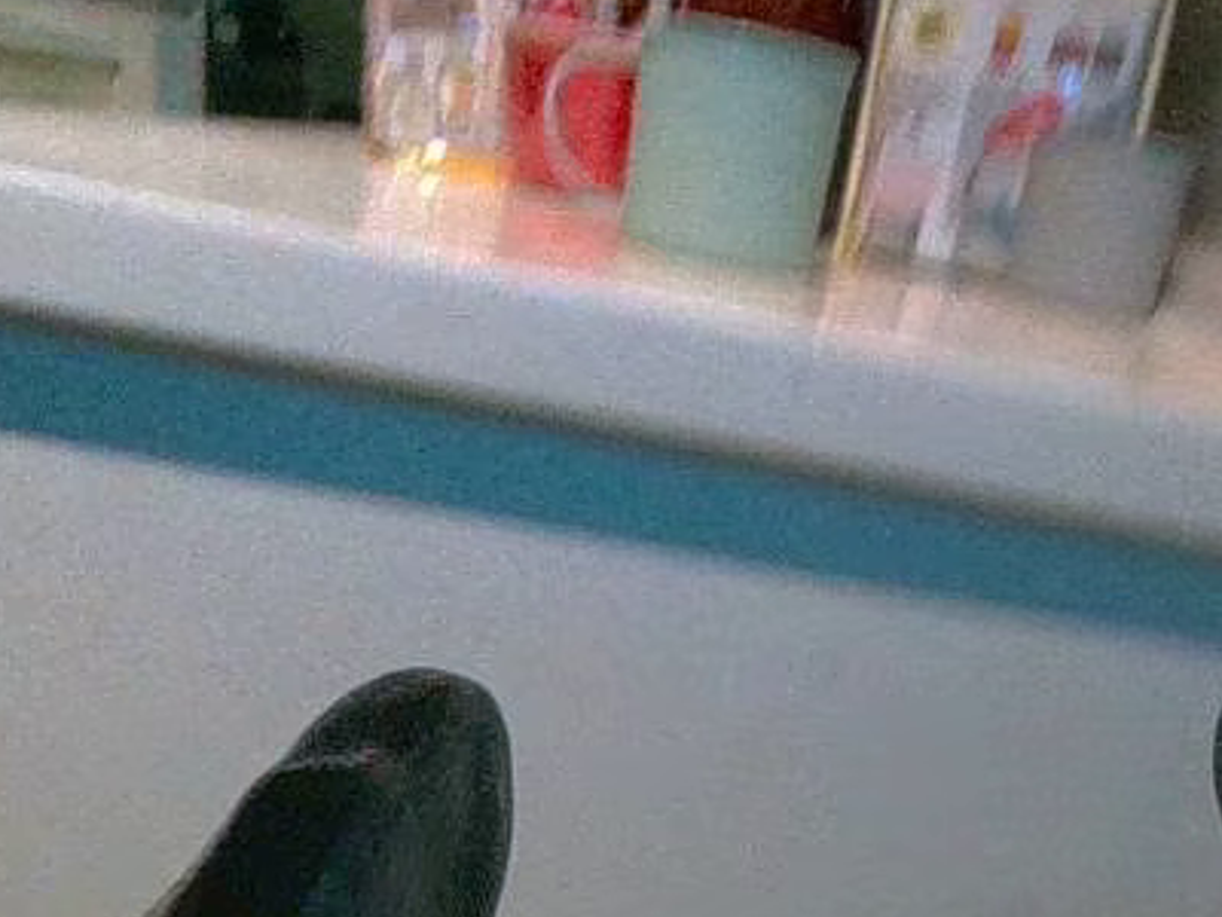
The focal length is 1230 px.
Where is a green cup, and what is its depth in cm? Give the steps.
Pixel: (737, 120)
Edges: (633, 119), (833, 164)
Span in pixels = √((833 - 633)² + (164 - 119)²) = 205 px
Real span ≈ 8.2 cm
Distance = focal length × real span / span in pixels = 1230 × 8.2 / 205 = 49.2 cm
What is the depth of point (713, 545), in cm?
38.4
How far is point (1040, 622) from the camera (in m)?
0.39
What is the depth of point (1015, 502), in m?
0.36
